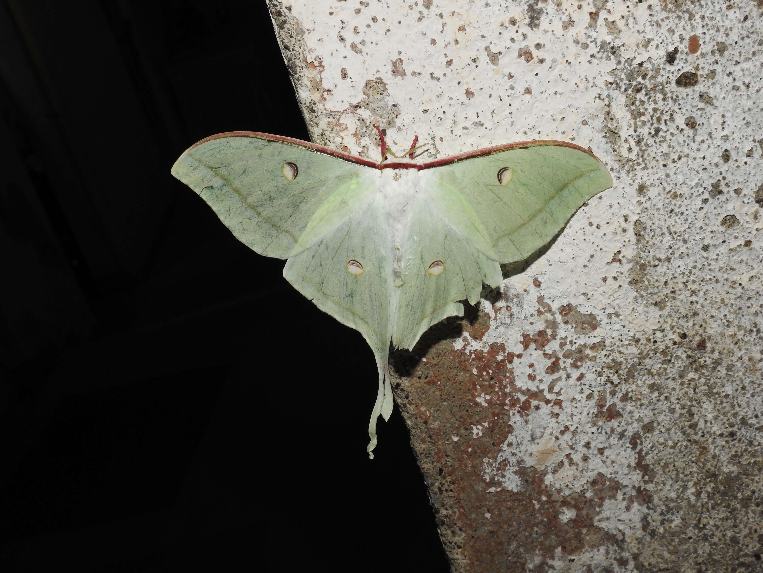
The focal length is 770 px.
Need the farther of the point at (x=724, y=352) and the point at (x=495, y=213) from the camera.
the point at (x=724, y=352)
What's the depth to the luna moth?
It's about 0.201 metres away.
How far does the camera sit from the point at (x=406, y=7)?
It's about 0.213 metres away.
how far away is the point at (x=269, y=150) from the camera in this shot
Maybe 0.194 metres.
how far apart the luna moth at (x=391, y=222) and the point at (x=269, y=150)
The distance is about 0.036 metres.
